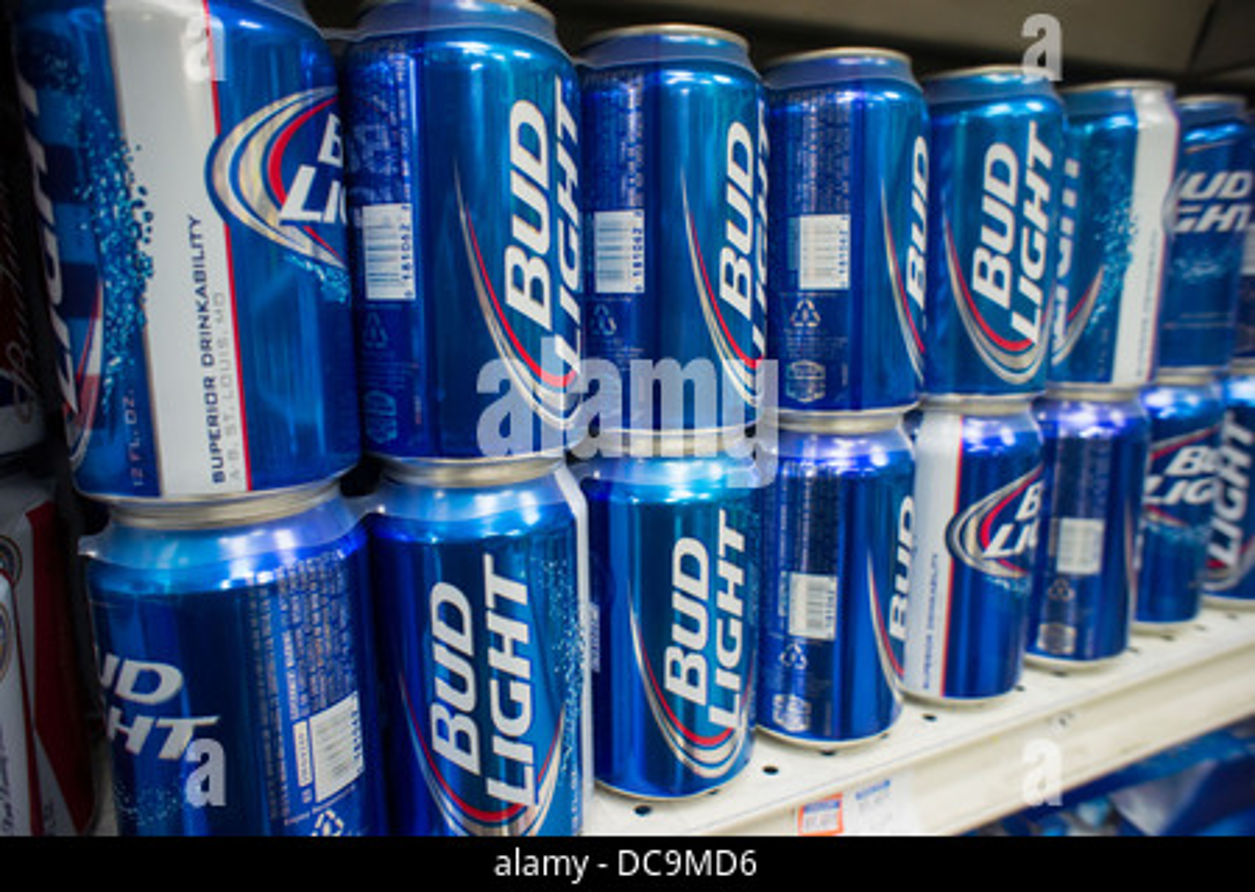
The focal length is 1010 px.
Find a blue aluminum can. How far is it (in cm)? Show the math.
Pixel: (673, 227)
Edge pixels: (670, 26), (679, 427)
Span in pixels = sqrt((679 - 670)**2 + (427 - 26)**2) = 401 px
Real span ~ 12.3 cm
Distance from the camera = focal length * real span / span in pixels = 1010 * 12.3 / 401 = 31.0 cm
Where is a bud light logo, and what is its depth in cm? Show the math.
Pixel: (534, 260)
Edge pixels: (531, 101), (548, 425)
Span in pixels = sqrt((548 - 531)**2 + (425 - 101)**2) = 324 px
Real span ~ 8.9 cm
Distance from the camera = focal length * real span / span in pixels = 1010 * 8.9 / 324 = 27.7 cm
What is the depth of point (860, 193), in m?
0.331
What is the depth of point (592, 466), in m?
0.327
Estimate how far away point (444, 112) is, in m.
0.261
